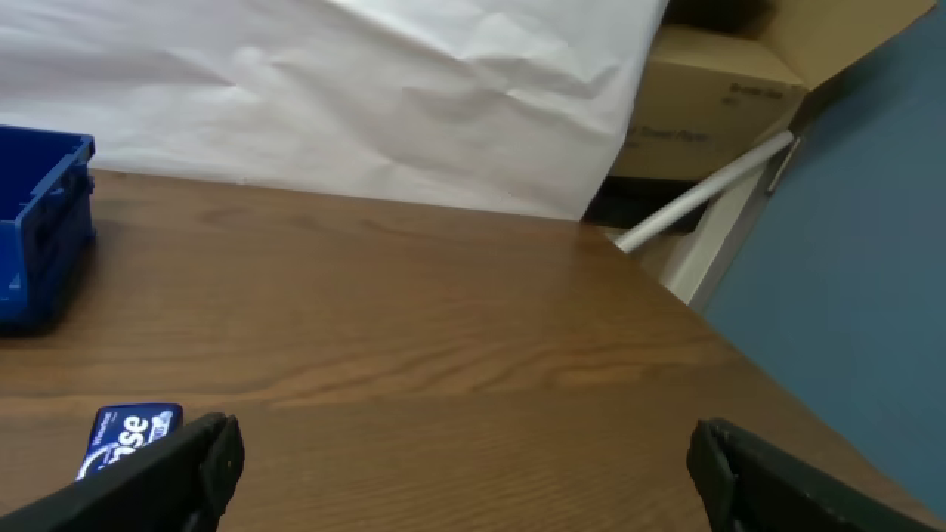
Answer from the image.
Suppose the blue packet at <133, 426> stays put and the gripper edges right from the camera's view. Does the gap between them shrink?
No
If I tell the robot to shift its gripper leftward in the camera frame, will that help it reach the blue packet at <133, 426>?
Yes
